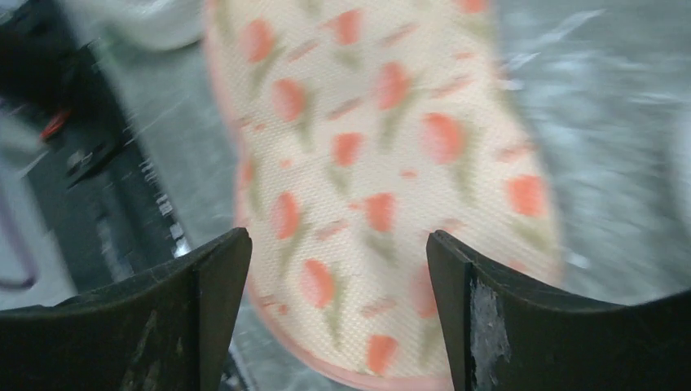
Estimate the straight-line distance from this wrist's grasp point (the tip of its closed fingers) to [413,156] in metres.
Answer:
0.067

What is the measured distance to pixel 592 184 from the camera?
0.200 metres

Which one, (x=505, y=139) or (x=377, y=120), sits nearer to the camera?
(x=505, y=139)

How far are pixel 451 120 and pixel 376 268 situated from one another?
3.46 inches

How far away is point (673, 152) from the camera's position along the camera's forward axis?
190 millimetres

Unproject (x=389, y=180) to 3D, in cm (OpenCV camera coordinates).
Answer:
(2.1, -0.7, 19.3)

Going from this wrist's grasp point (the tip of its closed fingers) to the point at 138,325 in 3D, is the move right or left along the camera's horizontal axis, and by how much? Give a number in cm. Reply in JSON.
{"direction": "left", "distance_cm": 3.8}

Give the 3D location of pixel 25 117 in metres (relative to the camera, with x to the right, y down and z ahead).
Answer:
(-0.298, -0.069, 0.319)

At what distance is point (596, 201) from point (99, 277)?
37.0 centimetres

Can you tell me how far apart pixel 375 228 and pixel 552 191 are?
0.107m

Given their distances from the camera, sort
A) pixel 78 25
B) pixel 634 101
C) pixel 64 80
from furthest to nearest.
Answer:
pixel 78 25
pixel 64 80
pixel 634 101

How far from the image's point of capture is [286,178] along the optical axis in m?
0.219

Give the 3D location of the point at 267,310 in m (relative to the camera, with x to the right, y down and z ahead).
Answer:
(-0.051, 0.070, 0.212)

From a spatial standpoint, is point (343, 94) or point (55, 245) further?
point (55, 245)

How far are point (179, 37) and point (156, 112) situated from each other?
0.066 metres

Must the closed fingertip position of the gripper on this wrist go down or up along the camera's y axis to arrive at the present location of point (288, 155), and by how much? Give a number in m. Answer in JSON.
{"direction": "up", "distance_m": 0.042}

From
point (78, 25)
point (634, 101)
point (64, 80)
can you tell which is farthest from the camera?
point (78, 25)

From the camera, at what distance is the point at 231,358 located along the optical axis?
256 mm

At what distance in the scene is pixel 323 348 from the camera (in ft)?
0.649

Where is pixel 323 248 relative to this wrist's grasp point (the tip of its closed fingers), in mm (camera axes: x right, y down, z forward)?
(-11, 13, 57)

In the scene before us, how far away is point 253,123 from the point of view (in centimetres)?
22.7

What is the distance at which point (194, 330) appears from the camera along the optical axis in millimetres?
97

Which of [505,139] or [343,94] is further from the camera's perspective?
[343,94]

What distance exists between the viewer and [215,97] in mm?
281

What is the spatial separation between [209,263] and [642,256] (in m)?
0.218

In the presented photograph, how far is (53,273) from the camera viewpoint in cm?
31.0
